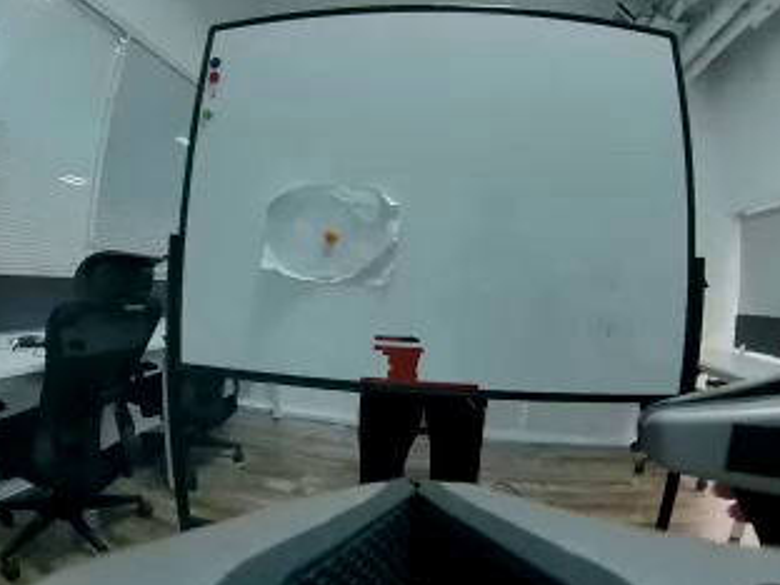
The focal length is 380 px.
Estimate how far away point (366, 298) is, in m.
0.80
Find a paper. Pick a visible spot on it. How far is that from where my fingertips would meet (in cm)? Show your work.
Where the fingertips would meet: pixel (435, 471), depth: about 11.0 cm
Paper: pixel (323, 233), depth: about 80.6 cm
Ahead = object depth - fingertip depth = 80.6 - 11.0 = 69.6 cm
Right of the fingertips: about -19.6 cm
Down from the fingertips: about -19.4 cm
Straight-line distance = sqrt(ahead^2 + right^2 + down^2) = sqrt(69.6^2 + (-19.6)^2 + (-19.4)^2) = 74.9 cm
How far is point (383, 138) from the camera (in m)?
0.80
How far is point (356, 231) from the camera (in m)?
0.80
